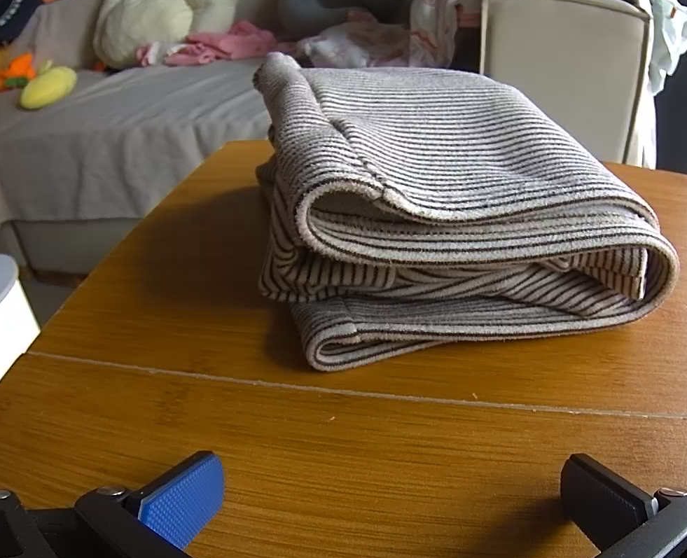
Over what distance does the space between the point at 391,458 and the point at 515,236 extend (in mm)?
86

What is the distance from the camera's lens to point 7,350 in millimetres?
484

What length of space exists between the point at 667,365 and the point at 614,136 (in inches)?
24.51

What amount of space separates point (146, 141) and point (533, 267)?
0.859 m

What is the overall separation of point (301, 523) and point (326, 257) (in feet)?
0.288

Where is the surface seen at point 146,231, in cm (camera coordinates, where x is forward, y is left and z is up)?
(30.1, 11.9, 3.0)

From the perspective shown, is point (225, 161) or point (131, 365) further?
point (225, 161)

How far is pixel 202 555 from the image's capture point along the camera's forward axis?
13.1cm

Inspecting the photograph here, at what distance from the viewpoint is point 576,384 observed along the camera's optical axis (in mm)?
179

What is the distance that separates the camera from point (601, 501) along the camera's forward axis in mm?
101

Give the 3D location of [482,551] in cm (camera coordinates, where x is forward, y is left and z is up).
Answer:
(12.8, -3.8, -7.5)

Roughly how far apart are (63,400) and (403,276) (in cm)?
14.2

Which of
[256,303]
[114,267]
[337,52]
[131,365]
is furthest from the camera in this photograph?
[337,52]

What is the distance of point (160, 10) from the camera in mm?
1218

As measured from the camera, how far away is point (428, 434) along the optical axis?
0.541 feet

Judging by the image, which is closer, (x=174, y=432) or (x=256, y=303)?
(x=174, y=432)

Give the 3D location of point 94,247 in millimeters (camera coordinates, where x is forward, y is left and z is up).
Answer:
(1079, 555, 81)

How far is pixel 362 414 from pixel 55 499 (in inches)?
4.38

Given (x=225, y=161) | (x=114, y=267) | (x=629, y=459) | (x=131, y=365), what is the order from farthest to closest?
(x=225, y=161), (x=114, y=267), (x=131, y=365), (x=629, y=459)

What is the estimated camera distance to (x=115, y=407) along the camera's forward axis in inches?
7.11

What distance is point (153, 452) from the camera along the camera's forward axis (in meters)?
0.163

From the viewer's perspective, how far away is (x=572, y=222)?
0.178 metres

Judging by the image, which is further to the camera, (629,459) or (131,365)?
(131,365)
